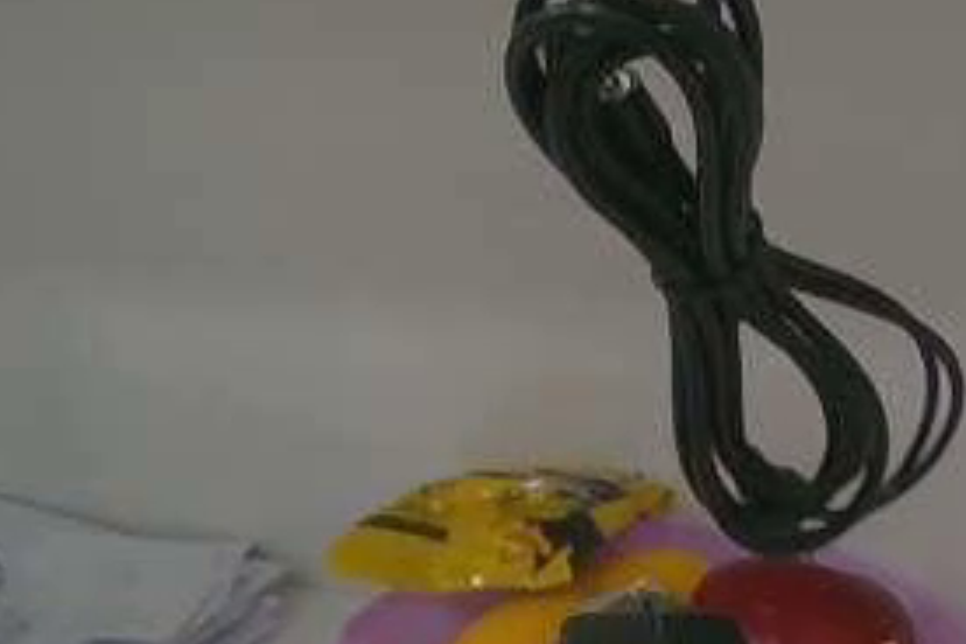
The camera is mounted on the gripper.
How long is the yellow packet seen at (491, 530)? 3.9in.
please estimate depth for the yellow packet seen at (491, 530) 18.8in.
